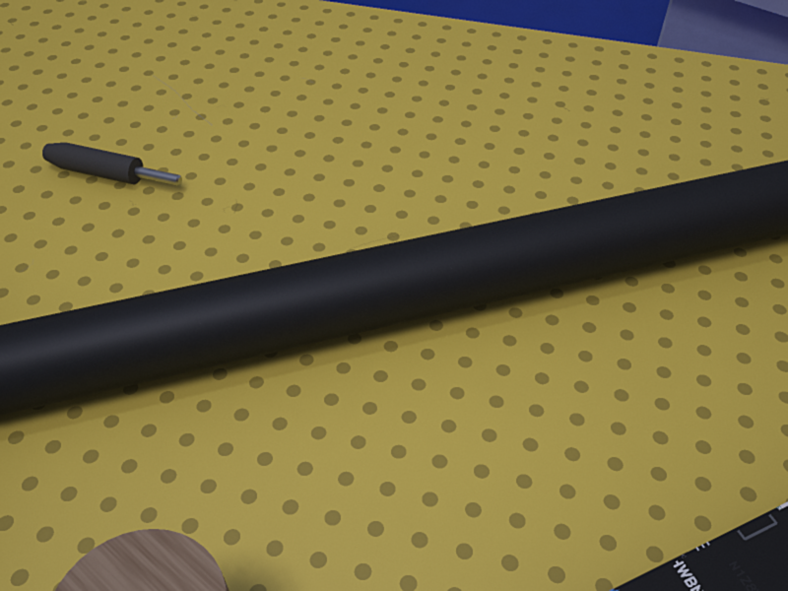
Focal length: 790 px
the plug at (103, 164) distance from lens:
28.5 centimeters
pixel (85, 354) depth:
21.2 centimeters
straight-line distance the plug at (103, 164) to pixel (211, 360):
10.6 centimeters
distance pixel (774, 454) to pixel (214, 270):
17.9 centimeters
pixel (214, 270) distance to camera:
26.2 centimeters
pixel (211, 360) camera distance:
22.3 centimeters
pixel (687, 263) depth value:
26.5 centimeters
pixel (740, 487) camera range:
21.0 centimeters
